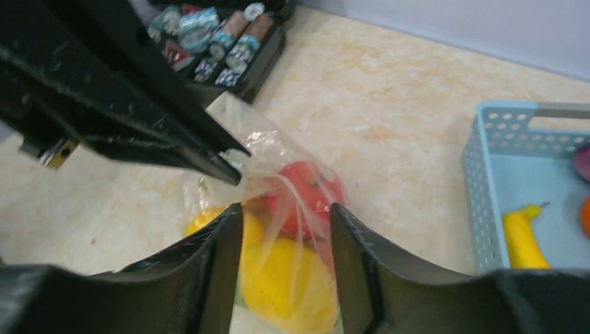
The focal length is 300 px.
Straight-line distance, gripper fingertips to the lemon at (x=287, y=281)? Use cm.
10 cm
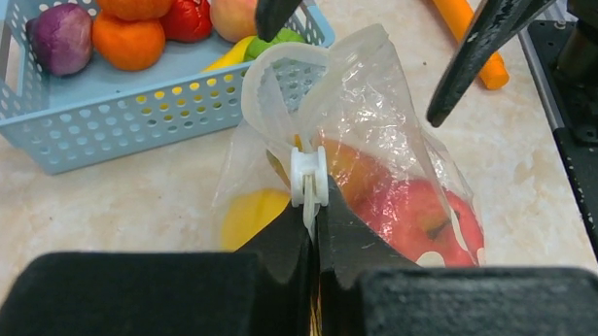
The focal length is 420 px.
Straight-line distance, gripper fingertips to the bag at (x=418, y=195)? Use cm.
8 cm
